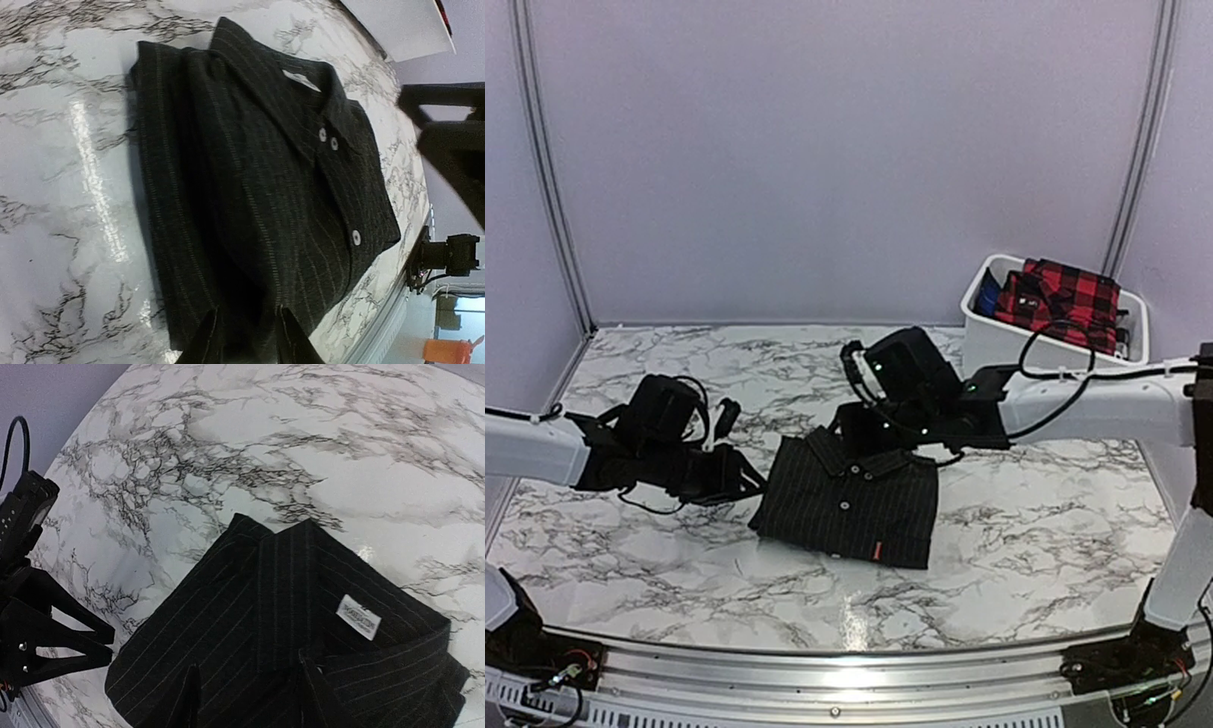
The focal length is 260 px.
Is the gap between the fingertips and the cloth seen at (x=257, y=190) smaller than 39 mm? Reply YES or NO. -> NO.
